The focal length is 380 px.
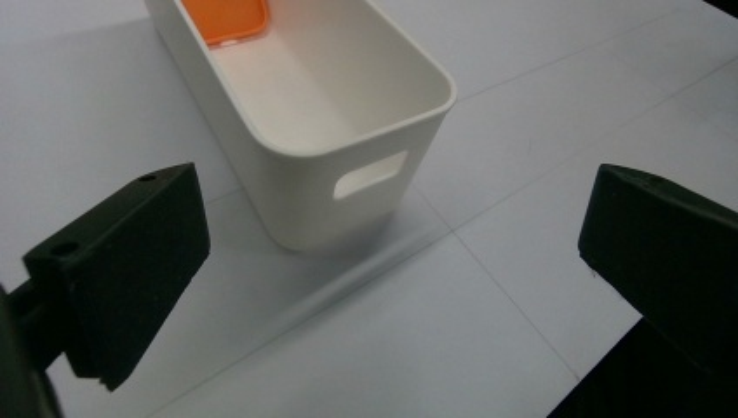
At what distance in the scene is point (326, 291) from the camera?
0.209 meters

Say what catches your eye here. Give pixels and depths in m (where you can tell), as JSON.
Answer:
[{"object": "bin", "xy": [348, 112], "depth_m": 0.272}, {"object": "case", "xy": [230, 18]}]

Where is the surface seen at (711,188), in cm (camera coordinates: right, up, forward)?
(28.0, 1.7, 30.8)

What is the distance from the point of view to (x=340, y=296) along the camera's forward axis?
8.22 inches

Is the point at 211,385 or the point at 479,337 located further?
the point at 479,337

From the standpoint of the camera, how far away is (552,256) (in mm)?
246

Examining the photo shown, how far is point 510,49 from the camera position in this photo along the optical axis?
1.227 ft

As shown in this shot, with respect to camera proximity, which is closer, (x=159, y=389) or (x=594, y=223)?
(x=594, y=223)

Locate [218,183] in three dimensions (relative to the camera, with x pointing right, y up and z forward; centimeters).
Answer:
(-9.5, 1.6, 23.7)

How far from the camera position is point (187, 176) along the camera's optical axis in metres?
0.081

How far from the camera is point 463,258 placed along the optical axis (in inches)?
9.25

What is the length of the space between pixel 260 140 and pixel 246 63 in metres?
0.191

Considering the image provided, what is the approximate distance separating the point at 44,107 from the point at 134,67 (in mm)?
65

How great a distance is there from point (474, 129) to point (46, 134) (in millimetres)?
295

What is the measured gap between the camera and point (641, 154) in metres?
0.319

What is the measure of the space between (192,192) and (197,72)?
14.7 cm

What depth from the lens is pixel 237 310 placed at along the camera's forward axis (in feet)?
0.643

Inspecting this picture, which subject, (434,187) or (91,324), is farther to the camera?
(434,187)
